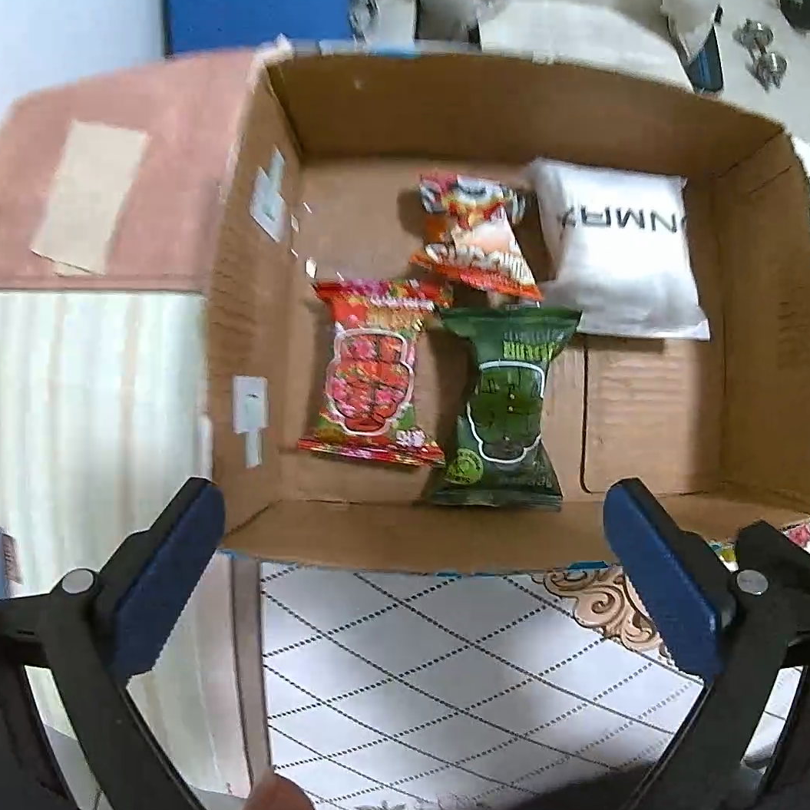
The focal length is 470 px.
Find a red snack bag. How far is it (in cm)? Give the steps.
Pixel: (375, 375)
Endpoints: (370, 459), (377, 280)
Size in pixels = √((377 - 370)² + (459 - 280)²) = 179 px
Physical size ≈ 10.3 cm
Depth = focal length · physical size / size in pixels = 470 · 10.3 / 179 = 27.0 cm
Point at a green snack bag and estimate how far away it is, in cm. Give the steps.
Pixel: (505, 408)
Endpoints: (494, 507), (511, 307)
Size in pixels = √((511 - 494)² + (507 - 307)²) = 201 px
Physical size ≈ 11.9 cm
Depth = focal length · physical size / size in pixels = 470 · 11.9 / 201 = 27.8 cm
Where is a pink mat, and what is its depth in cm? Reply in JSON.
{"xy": [176, 188], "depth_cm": 32.0}
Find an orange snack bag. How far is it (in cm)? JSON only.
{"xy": [474, 233], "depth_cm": 25.3}
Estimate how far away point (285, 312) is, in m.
0.294
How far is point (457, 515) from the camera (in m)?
0.268
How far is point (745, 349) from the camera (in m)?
0.277
